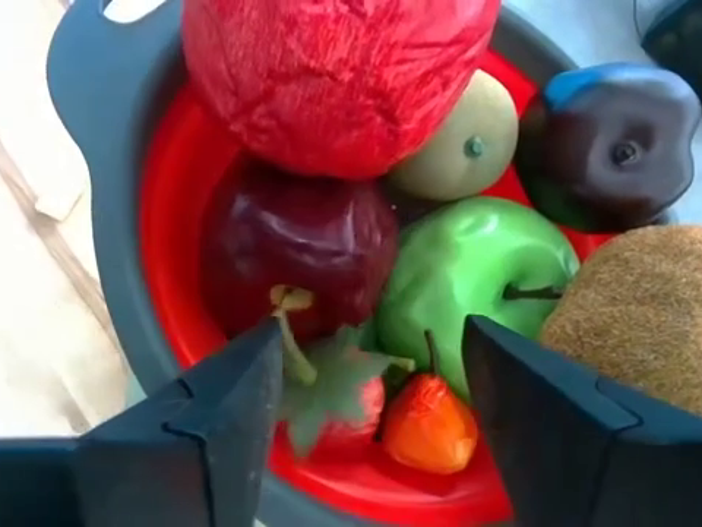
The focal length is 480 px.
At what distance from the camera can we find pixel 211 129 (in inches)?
5.84

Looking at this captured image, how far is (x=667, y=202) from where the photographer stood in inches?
6.09

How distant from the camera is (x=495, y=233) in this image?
0.16 meters

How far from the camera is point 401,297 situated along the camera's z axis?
0.519 ft

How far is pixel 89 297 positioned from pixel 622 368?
297mm

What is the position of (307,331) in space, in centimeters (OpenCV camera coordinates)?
(-1.4, 2.1, 15.0)

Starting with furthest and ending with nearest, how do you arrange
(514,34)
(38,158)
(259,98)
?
(38,158)
(514,34)
(259,98)

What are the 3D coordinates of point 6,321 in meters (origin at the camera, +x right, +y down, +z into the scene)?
(-0.208, 0.035, 0.280)

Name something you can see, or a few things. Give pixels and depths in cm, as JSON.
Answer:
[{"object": "red bowl", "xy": [151, 220], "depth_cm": 13.0}]

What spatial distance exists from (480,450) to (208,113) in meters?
0.13

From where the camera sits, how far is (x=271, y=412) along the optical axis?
0.09 m

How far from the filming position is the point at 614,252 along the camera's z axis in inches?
5.47

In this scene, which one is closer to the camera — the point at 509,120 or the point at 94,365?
the point at 509,120

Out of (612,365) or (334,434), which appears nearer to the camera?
(612,365)

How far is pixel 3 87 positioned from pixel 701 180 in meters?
2.46

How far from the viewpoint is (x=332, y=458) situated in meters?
0.14

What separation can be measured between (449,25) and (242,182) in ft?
0.23

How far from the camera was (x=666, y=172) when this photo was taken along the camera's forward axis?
5.95 inches
